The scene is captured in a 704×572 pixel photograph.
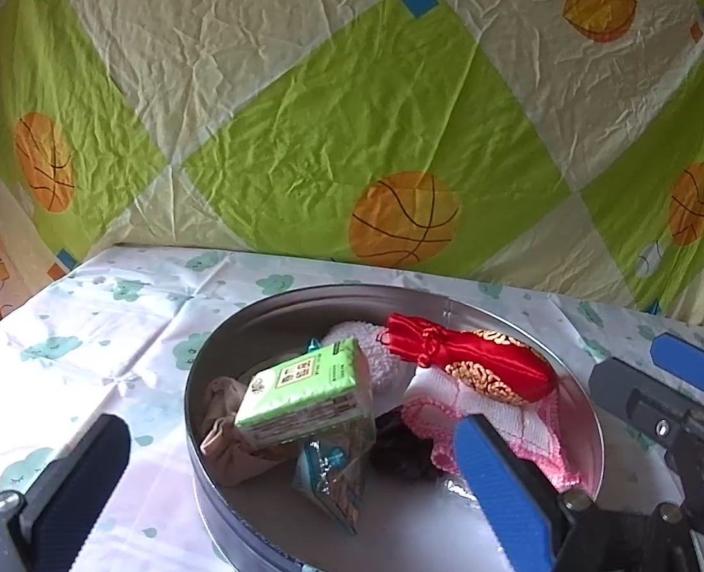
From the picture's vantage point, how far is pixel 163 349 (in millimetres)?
328

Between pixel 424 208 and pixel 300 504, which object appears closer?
pixel 300 504

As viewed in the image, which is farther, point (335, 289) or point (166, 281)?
point (166, 281)

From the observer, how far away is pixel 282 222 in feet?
1.697

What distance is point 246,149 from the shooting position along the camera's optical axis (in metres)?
0.468

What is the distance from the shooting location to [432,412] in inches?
8.34

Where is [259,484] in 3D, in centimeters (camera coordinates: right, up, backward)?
(-5.1, -11.7, -20.5)

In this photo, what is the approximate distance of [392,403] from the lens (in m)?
0.285

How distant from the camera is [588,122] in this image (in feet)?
1.462

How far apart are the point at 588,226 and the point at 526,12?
0.328 meters

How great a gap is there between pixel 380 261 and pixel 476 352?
33.7 cm

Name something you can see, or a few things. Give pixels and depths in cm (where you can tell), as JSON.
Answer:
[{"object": "pink-edged cloth", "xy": [500, 417]}, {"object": "green tissue pack", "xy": [310, 391], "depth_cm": 18.4}, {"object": "tan stocking", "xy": [224, 431], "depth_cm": 18.7}, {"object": "red drawstring pouch", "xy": [489, 358], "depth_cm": 21.9}, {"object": "round metal tin", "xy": [232, 546]}, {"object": "small plastic packet", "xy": [334, 482], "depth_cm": 19.0}]

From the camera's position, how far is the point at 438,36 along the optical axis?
0.407 m

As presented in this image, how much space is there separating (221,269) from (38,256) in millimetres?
403

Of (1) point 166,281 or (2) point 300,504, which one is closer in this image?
(2) point 300,504

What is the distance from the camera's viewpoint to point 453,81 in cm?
43.1

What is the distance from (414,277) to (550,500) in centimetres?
48.8

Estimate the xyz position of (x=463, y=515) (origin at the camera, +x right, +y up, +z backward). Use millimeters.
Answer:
(74, -137, -204)
